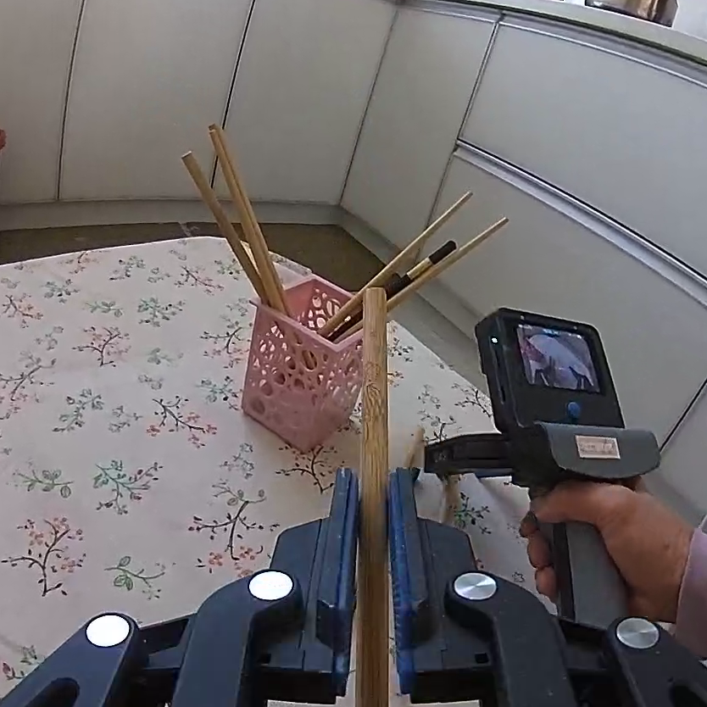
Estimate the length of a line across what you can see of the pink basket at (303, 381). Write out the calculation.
Physical size ≈ 12.9 cm
Edge pixels: (292, 445), (319, 278)
Size in pixels = √((319 - 292)² + (445 - 278)²) = 169 px
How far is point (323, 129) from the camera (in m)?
1.30
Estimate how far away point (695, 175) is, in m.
0.68
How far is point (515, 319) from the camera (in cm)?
31.1
